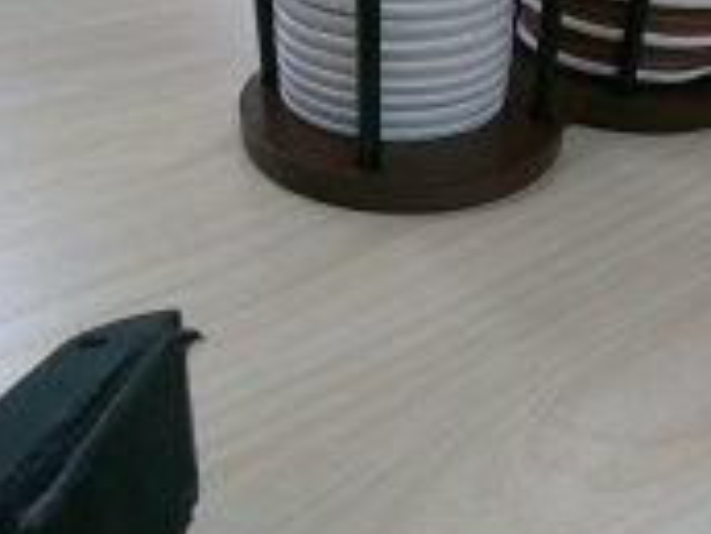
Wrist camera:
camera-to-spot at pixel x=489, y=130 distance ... 0.28 m
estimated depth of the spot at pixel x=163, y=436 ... 0.09 m
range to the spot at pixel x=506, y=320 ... 0.23 m
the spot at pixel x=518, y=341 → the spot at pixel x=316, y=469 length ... 0.06 m
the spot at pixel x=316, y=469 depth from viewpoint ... 0.19 m
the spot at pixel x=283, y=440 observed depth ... 0.20 m
